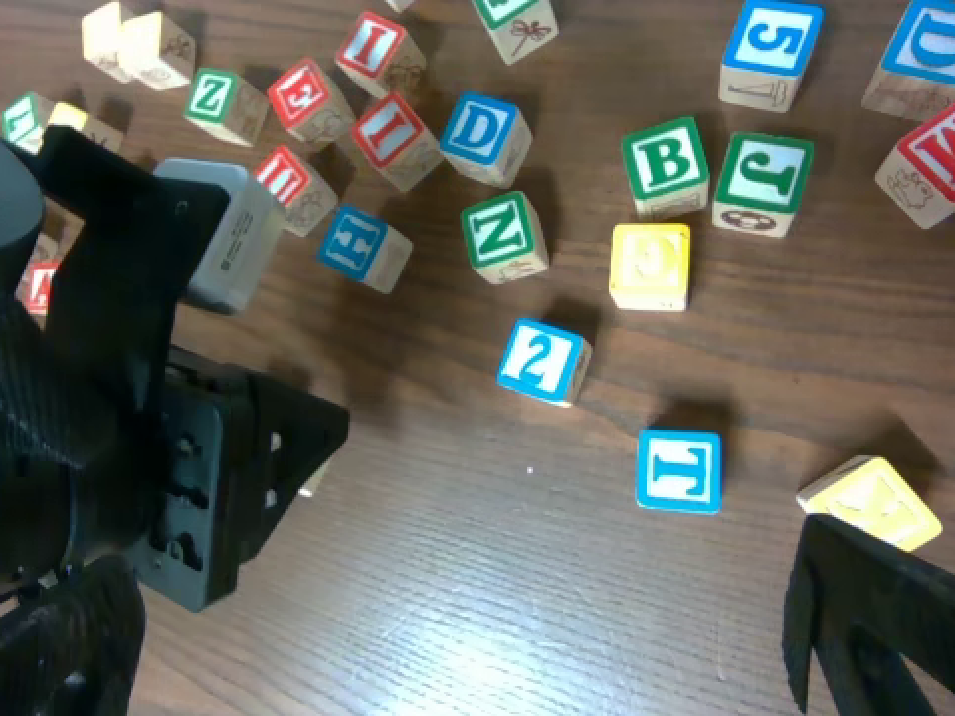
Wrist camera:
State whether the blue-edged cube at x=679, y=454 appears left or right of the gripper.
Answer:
right
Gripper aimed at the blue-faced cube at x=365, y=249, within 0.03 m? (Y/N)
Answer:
N
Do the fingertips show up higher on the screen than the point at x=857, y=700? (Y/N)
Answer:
Y
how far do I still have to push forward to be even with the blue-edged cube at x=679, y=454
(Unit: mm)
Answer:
137
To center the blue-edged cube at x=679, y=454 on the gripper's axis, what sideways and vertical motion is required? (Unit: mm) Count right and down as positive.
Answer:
(89, 66)
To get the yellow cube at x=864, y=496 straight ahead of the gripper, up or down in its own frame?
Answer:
down
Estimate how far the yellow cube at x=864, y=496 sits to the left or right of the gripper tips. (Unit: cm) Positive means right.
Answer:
14.6
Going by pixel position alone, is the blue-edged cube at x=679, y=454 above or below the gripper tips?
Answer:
above
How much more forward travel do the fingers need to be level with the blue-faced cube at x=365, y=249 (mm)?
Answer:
227
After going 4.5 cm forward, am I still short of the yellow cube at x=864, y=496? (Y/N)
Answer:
Y
